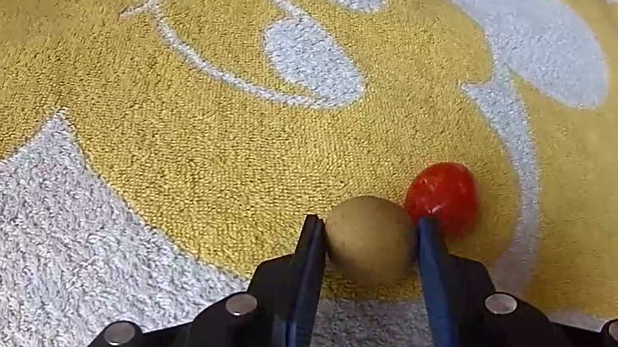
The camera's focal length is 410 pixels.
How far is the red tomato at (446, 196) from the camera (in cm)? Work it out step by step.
Real size ≈ 2.6 cm
Opposite edges: (415, 178), (479, 215)
Apparent size = √((479 − 415)² + (215 − 178)²) = 74 px
Distance from the camera = focal length × real size / apparent size = 410 × 2.6 / 74 = 14.4 cm
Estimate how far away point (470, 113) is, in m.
0.20
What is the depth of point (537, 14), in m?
0.29
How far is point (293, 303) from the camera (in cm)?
8.0
